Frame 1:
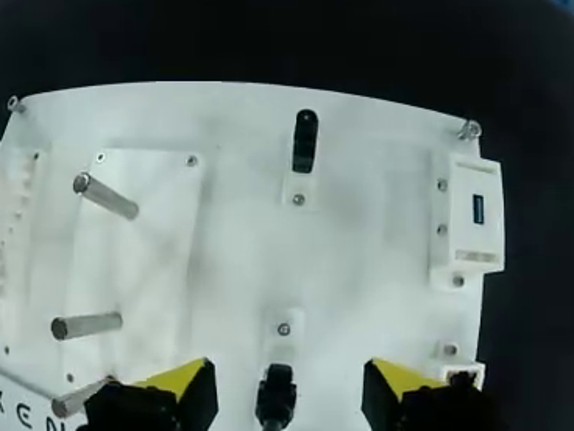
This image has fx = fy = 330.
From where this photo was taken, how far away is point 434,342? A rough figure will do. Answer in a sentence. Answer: The depth is 12 centimeters.
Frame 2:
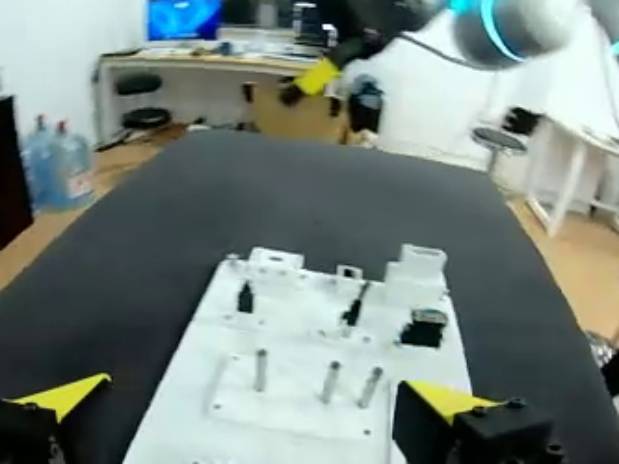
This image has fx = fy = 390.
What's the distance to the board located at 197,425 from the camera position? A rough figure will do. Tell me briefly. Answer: Somewhere near 24 centimeters.
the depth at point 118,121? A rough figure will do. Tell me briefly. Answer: 263 centimeters, roughly.
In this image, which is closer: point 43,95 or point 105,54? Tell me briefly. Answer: Point 43,95.
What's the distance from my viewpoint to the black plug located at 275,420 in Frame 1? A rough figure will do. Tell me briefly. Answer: Maybe 9 centimeters.
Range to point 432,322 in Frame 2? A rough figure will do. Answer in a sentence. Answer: I'd say 32 centimeters.
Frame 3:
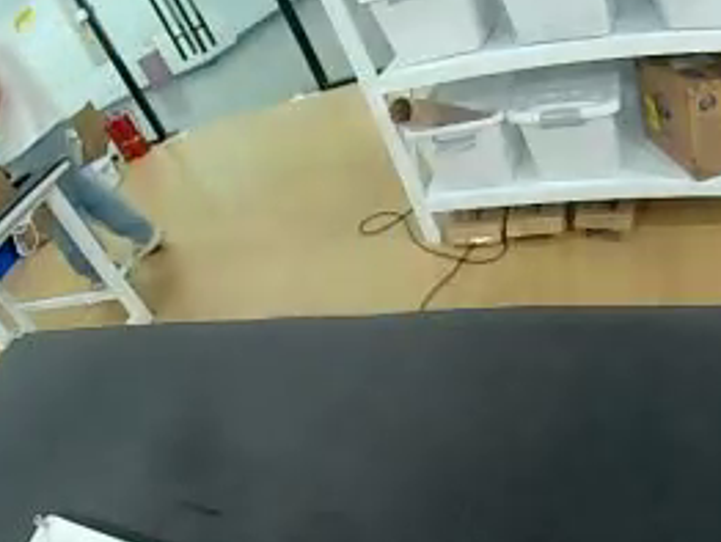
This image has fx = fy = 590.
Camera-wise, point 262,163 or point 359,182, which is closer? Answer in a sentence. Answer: It's point 359,182.
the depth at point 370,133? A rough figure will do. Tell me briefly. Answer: 256 centimeters, roughly.
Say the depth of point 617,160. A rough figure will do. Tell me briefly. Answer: Somewhere near 140 centimeters.
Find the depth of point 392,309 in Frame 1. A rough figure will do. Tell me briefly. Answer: 13 centimeters from the camera.
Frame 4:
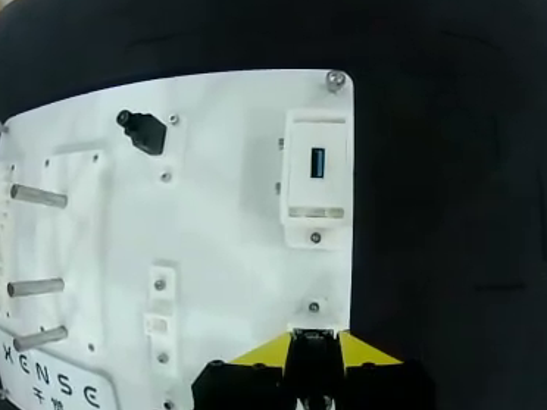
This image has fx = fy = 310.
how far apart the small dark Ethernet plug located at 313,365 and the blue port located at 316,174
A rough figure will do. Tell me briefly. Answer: About 7 centimeters, straight-line.
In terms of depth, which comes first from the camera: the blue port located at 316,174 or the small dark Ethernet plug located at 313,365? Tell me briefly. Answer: the small dark Ethernet plug
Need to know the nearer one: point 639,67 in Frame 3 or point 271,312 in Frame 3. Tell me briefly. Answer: Looks like point 639,67 in Frame 3.
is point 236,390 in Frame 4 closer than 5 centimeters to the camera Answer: No.
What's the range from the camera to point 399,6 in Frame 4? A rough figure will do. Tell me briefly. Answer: 16 centimeters from the camera.
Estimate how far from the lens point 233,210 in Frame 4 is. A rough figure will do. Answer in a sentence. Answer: It's 14 centimeters away.
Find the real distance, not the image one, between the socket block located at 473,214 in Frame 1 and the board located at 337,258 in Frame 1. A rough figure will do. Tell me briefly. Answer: roughly 6 centimeters
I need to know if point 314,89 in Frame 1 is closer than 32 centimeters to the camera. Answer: Yes.
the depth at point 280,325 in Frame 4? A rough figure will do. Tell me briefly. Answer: Close to 13 centimeters.
